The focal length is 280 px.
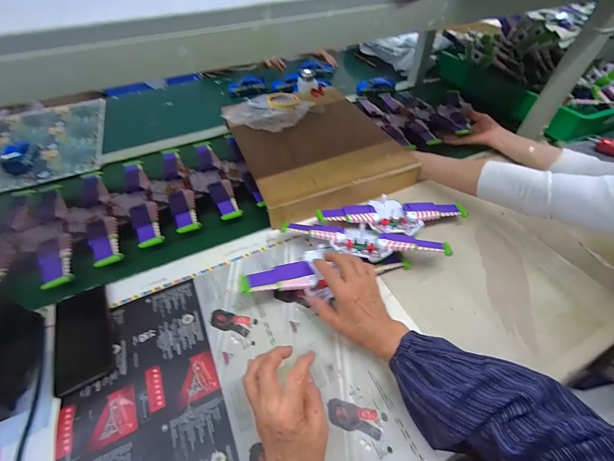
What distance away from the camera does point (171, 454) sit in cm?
33.5

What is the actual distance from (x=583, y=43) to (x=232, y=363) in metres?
0.880

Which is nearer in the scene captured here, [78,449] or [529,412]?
[529,412]

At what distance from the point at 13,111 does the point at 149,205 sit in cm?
101.1

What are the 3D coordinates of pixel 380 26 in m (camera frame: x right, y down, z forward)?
(0.311, -0.870, 1.189)

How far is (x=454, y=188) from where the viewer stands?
2.008 ft

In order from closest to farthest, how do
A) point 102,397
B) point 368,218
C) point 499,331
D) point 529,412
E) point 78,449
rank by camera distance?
point 529,412
point 78,449
point 102,397
point 499,331
point 368,218

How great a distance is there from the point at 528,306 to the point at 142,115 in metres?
1.102

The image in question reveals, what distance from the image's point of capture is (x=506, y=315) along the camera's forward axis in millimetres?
443

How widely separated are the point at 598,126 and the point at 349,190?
0.740 metres

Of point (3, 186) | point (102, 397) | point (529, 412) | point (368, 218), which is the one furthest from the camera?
point (3, 186)

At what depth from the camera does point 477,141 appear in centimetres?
73.8

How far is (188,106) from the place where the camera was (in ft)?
3.072

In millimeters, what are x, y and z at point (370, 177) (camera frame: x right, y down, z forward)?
(132, -110, 576)

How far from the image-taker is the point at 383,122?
0.808 m

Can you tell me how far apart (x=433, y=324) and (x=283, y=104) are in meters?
0.657

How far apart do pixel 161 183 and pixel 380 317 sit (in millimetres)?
528

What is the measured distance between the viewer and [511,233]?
0.549m

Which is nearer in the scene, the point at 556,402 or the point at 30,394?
the point at 556,402

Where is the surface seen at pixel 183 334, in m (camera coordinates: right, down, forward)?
(-0.189, 0.160, 0.428)

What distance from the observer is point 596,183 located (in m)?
0.409

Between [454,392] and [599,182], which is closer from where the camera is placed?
[454,392]

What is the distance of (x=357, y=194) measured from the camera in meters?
0.584
